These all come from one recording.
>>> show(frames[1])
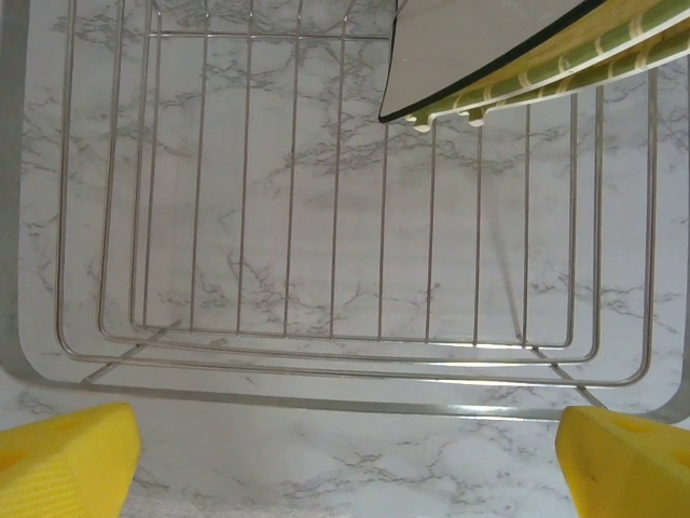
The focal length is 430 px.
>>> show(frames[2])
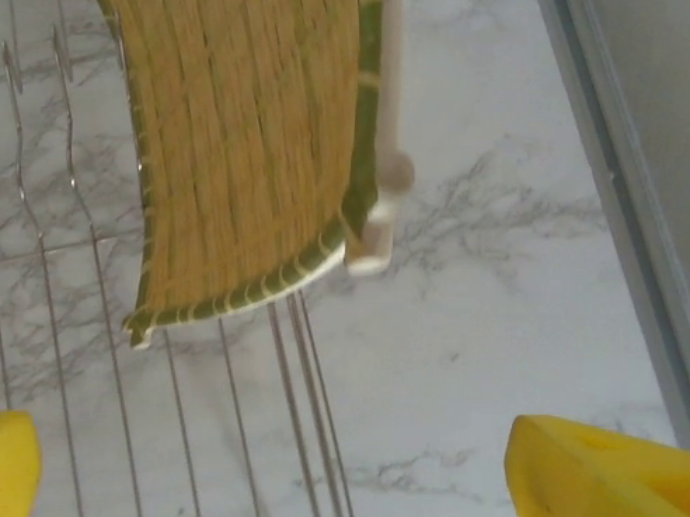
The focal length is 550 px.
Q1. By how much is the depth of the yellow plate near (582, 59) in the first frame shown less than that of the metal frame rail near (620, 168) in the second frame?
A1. 17.6 centimeters

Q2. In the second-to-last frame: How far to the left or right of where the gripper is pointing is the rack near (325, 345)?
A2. 1.6 centimeters left

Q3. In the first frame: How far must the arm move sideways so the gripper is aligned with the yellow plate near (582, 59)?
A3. 9.7 centimeters right

